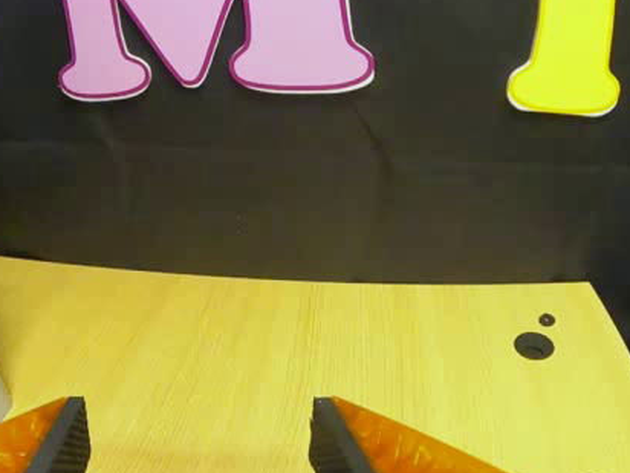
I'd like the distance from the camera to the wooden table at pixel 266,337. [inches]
24.2 in
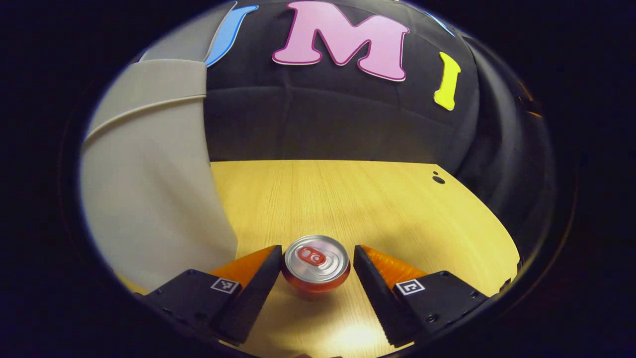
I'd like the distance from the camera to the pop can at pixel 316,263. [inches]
4.9 in
